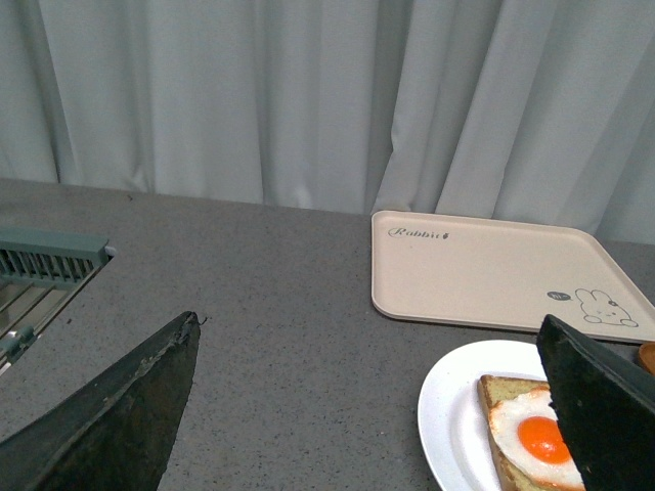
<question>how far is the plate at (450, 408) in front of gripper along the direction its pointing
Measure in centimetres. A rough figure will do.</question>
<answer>18</answer>
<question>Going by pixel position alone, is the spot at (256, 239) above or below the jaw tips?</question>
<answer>above</answer>
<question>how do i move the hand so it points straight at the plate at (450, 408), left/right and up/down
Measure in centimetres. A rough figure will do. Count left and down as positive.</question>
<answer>-11, 25</answer>
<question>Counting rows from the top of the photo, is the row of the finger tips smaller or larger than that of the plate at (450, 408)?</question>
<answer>smaller</answer>
